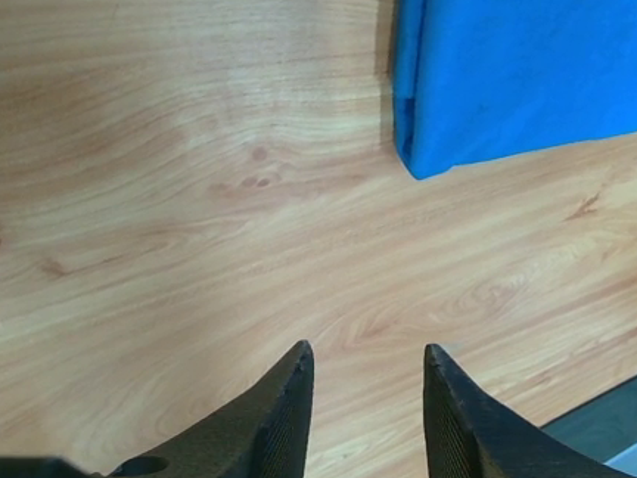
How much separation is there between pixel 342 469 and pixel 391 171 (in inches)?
7.59

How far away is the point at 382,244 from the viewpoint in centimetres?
25.6

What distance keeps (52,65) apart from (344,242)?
0.408 ft

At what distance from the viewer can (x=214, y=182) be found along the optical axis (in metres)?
0.206

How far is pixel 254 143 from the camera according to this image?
205 mm

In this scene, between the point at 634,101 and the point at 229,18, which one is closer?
the point at 229,18

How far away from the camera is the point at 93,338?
8.56 inches

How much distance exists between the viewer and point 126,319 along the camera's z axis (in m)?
0.219

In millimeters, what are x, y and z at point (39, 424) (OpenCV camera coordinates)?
(-108, 72, 227)

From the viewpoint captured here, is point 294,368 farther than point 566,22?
No

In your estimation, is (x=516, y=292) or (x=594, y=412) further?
(x=594, y=412)

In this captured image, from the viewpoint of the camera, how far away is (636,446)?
541 millimetres

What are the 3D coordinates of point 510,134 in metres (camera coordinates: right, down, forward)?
(0.077, -0.041, 0.226)

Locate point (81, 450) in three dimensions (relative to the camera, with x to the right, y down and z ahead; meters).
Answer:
(-0.098, 0.088, 0.242)

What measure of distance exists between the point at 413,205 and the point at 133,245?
117 millimetres

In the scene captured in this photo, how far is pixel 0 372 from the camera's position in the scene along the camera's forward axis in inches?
8.21

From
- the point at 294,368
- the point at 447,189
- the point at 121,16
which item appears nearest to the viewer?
the point at 294,368

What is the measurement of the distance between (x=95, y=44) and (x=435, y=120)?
4.41 inches

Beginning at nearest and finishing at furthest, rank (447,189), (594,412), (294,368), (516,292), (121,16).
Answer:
(294,368) < (121,16) < (447,189) < (516,292) < (594,412)

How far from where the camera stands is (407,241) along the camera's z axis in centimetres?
26.1

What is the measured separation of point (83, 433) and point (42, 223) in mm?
98

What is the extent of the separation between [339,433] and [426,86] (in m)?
0.198

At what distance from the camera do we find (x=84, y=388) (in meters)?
0.227
